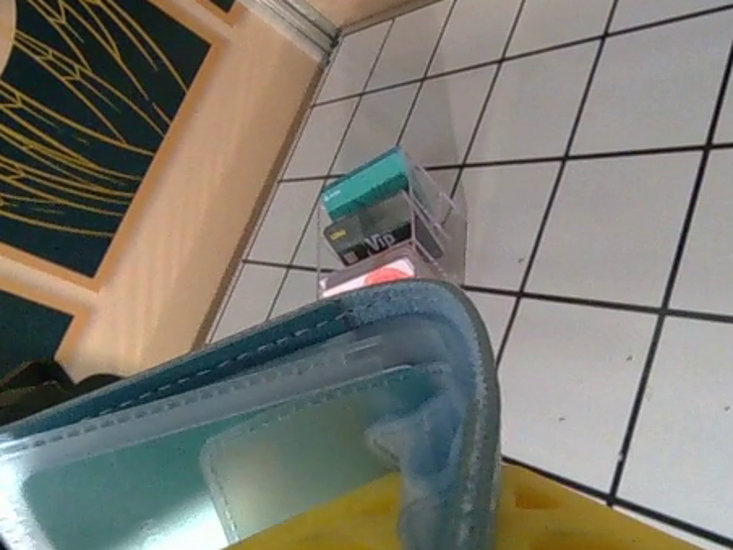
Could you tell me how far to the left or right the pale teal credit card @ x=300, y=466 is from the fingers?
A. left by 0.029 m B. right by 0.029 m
A.
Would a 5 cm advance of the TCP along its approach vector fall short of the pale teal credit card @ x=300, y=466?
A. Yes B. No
B.
